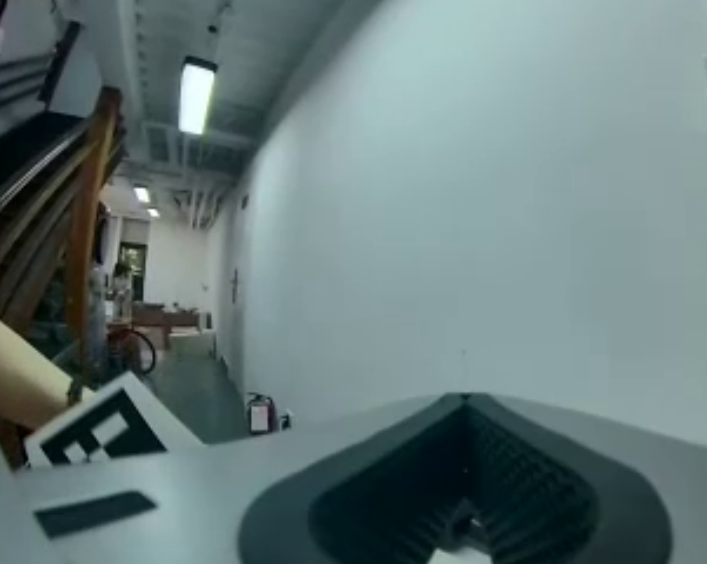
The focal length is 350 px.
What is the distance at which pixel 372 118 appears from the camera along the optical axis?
1.075 m

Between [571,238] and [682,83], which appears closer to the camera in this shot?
[682,83]

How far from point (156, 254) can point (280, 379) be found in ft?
13.908

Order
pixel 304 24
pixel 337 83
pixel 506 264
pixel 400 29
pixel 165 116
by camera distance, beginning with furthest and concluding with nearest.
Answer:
pixel 165 116, pixel 304 24, pixel 337 83, pixel 400 29, pixel 506 264

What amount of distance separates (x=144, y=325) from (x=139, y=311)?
0.695 feet

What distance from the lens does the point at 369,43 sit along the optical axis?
45.62 inches

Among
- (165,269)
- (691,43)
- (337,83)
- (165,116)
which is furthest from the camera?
(165,269)

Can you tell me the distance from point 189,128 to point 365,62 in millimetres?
2100

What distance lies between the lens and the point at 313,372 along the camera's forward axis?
144.3cm

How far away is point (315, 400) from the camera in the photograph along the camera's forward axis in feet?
4.679

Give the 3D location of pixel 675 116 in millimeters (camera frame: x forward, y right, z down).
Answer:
(287, 390, -197)

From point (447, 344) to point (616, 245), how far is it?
402 mm

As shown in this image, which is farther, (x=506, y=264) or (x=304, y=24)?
(x=304, y=24)

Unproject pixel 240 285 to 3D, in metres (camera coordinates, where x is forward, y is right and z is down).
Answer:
(3.205, -0.976, 0.043)

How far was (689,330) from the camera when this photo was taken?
0.296 metres

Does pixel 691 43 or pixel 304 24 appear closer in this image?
pixel 691 43

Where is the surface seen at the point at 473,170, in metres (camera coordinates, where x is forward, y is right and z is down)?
(0.643, 0.229, -0.217)

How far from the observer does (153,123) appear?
3.079 m

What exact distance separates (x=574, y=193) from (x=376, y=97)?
818 millimetres

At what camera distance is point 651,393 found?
0.339 m

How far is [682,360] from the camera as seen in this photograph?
304 millimetres

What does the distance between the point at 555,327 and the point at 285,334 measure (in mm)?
1501

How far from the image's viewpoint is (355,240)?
1.122 meters
